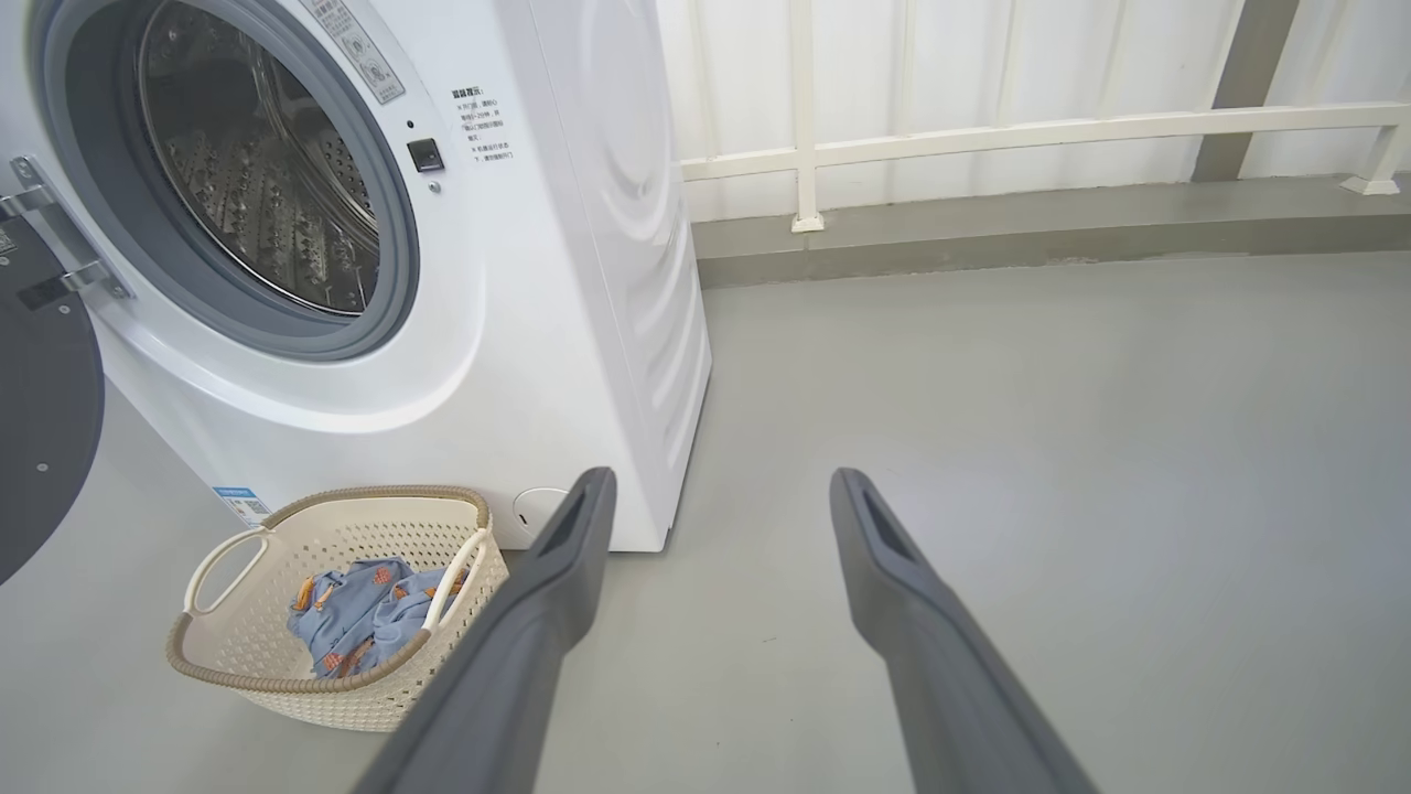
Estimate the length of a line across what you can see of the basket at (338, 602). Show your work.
Real span ≈ 22.4 cm
Edge pixels: (292, 717), (385, 488)
Span in pixels = √((385 − 292)² + (717 − 488)²) = 247 px
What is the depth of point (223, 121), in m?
0.527
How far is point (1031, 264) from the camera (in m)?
1.046
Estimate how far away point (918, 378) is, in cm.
81.3
